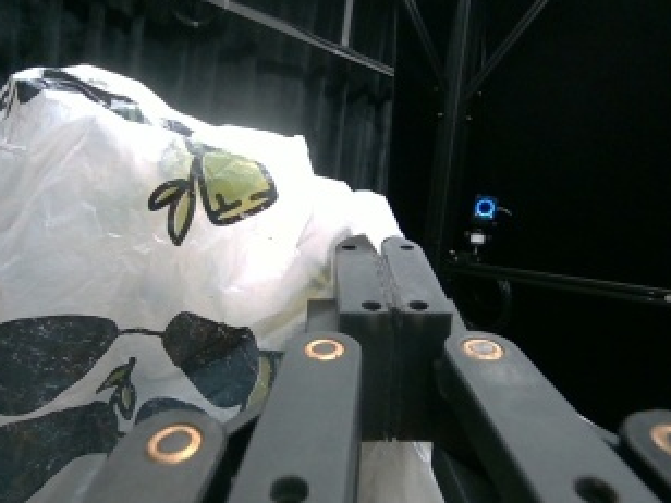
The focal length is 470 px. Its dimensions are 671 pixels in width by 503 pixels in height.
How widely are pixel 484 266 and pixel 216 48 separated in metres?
1.49

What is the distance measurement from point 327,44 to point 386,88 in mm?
439

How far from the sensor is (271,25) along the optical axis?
7.035 ft

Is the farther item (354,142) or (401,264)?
(354,142)

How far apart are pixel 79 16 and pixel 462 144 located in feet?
4.98

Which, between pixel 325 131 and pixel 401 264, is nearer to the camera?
pixel 401 264

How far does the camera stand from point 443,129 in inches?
63.03

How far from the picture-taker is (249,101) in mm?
2167

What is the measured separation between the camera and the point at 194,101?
2.02 m

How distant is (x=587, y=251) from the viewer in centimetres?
126.5

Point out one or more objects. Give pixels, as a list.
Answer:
- bag [136, 314]

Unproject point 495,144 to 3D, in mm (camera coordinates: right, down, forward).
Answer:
(524, -350, 1549)

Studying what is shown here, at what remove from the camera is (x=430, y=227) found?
159.4 cm

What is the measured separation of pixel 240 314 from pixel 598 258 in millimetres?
1326

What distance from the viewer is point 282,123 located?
2276 mm

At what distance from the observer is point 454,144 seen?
1595 millimetres

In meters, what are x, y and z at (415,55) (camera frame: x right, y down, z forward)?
(0.260, -0.642, 1.542)

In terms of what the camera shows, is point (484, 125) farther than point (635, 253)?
Yes
